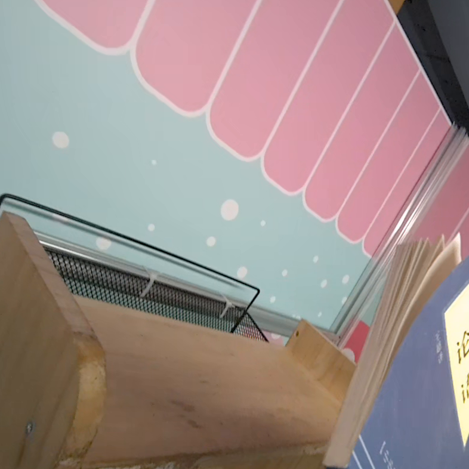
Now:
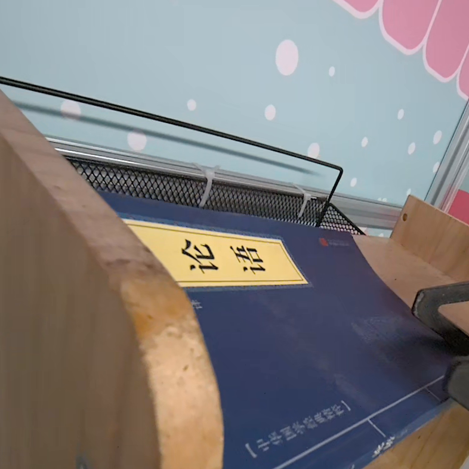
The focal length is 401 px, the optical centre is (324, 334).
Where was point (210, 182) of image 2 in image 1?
[152, 281]
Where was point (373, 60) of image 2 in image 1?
[296, 221]
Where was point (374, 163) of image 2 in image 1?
[292, 288]
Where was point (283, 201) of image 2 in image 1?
[208, 304]
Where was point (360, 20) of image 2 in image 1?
[288, 196]
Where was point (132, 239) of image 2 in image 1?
[85, 324]
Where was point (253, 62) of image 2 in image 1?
[203, 209]
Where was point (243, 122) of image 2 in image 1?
[189, 245]
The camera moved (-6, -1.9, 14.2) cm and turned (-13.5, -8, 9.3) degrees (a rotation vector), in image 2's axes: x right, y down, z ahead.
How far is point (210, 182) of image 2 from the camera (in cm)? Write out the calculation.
In image 1: (152, 281)
Lens distortion: small, but non-square pixels can throw off triangulation
Depth ≈ 39.7 cm
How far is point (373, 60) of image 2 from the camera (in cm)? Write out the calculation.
In image 1: (296, 221)
Lens distortion: small, but non-square pixels can throw off triangulation
Depth ≈ 51.4 cm
